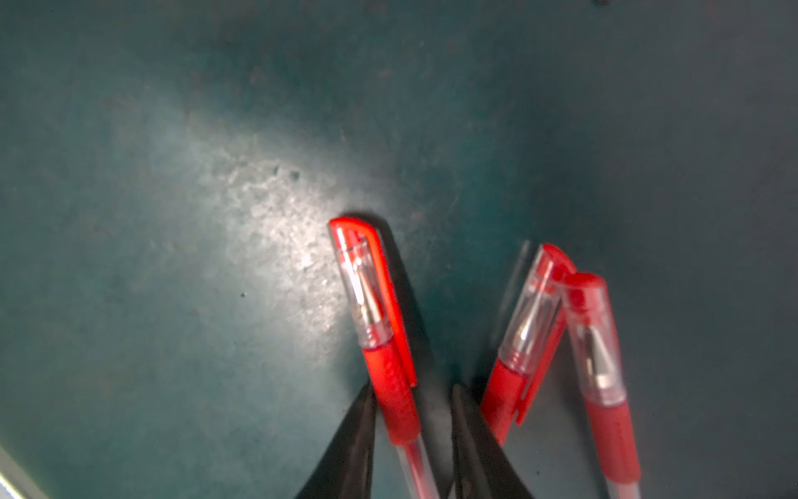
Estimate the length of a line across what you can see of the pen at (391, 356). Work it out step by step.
Actual span ≈ 1.4 cm
Opposite edges: (366, 363), (410, 352)
Apparent span = √((410 − 366)² + (363 − 352)²) = 45 px
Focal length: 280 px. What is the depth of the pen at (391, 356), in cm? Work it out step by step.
Depth = focal length × actual span ÷ apparent span = 280 × 1.4 ÷ 45 = 8.7 cm
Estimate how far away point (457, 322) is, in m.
0.092
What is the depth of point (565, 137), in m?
0.081
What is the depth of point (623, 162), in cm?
8.2
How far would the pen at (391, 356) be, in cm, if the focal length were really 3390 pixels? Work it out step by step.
Depth = focal length × actual span ÷ apparent span = 3390 × 1.4 ÷ 45 = 105.5 cm
